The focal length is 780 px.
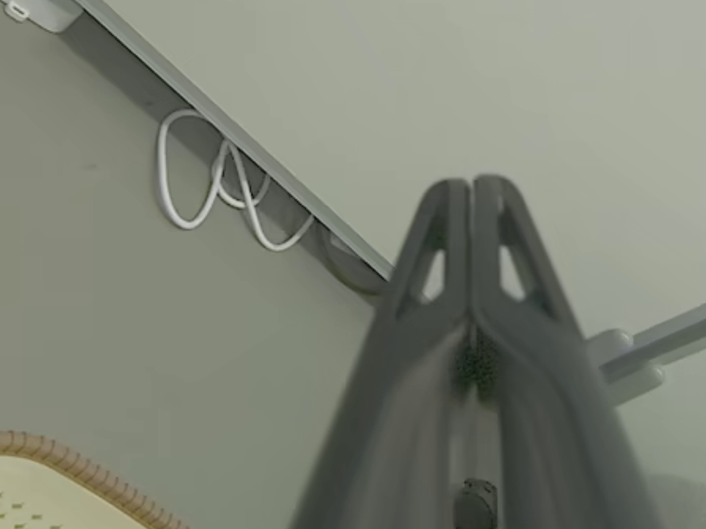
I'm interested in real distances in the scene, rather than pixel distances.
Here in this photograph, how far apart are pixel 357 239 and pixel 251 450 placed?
0.250 metres

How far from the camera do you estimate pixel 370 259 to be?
90.5 cm

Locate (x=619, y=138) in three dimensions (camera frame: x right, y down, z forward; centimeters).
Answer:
(26.5, -12.3, 73.3)

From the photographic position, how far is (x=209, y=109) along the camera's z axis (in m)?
0.799

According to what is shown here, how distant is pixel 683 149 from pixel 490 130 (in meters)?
0.196

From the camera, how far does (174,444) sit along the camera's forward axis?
70.6 centimetres

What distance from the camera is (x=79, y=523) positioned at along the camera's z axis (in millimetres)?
482

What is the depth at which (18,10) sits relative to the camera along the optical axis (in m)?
0.764

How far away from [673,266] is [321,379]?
0.406m

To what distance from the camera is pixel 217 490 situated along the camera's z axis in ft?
2.354

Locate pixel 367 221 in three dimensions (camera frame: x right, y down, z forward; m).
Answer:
(0.018, -0.048, 0.868)

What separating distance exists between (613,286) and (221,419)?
44.2cm

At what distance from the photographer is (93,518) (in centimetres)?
47.8

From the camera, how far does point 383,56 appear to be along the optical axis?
72.1 centimetres

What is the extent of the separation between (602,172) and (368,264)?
1.118 ft

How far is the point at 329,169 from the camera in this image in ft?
2.715

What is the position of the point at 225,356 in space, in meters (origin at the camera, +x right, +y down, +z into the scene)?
(-0.116, 0.083, 0.783)

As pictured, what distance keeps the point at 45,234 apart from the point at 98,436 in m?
0.172
